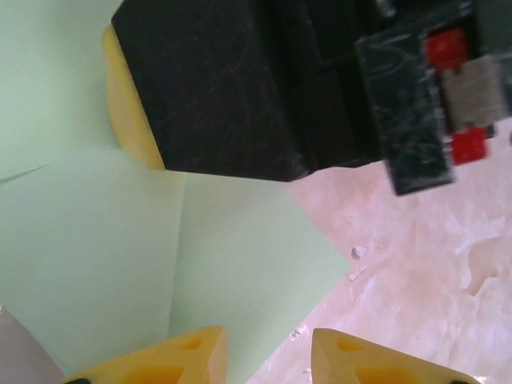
For a straight-on approach to the paper at (93, 239), shift the end effector 5.6 cm to the left and 1.6 cm up.
The along-axis distance from the fingertips to the paper at (93, 239) works out to 2.7 cm.
